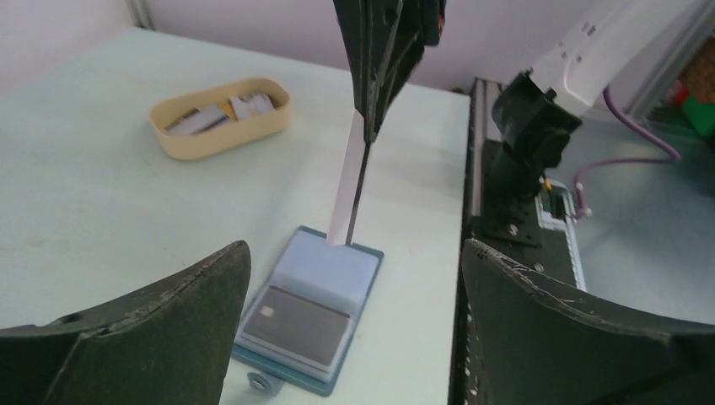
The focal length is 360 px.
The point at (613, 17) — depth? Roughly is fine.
13 inches.
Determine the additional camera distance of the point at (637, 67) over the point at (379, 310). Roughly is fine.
10 inches.
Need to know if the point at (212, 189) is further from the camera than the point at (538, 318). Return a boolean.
True
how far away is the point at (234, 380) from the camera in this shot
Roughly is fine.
12 inches.
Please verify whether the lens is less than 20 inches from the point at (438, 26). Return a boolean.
True
